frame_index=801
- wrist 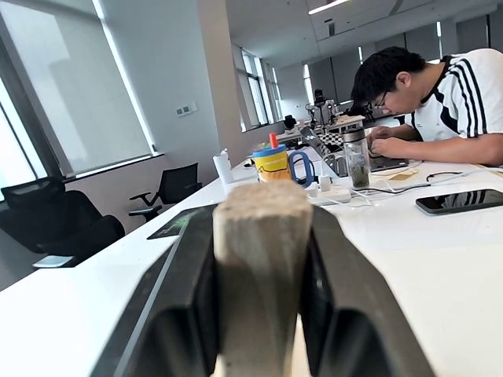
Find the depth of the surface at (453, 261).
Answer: 32.6 cm
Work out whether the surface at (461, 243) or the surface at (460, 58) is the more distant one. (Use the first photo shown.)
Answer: the surface at (460, 58)
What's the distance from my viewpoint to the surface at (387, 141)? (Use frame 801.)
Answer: 80.0 cm
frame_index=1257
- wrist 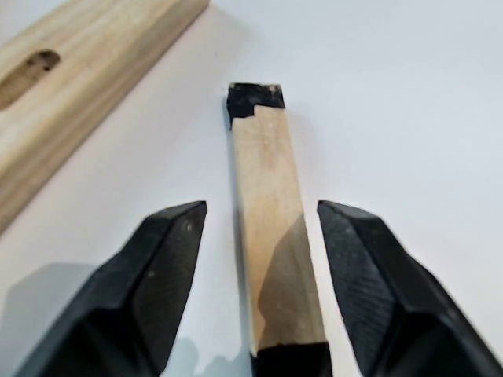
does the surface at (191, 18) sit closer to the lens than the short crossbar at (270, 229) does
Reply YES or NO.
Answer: NO
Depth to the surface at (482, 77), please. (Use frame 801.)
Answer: 65.3 cm
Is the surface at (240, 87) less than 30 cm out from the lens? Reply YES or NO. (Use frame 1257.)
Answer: YES
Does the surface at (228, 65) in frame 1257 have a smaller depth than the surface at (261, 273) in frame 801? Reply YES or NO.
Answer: NO
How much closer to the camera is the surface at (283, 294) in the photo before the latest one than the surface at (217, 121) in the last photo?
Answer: 7.3 cm
